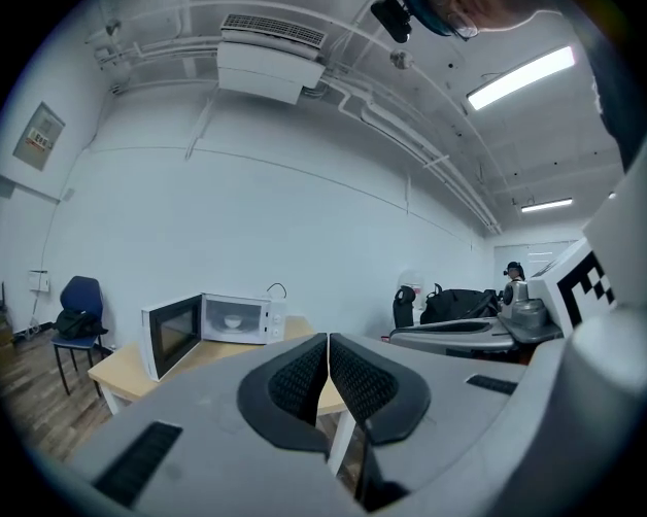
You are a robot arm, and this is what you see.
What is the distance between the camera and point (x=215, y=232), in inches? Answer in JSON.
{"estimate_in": 42.7}
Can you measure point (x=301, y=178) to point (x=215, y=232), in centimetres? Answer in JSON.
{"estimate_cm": 90.0}
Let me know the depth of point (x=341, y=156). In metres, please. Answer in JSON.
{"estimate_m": 1.560}
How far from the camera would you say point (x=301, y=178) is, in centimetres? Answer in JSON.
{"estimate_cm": 138.0}
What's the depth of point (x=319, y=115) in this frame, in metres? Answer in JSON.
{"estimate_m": 1.487}
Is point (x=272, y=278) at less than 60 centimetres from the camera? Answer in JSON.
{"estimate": false}
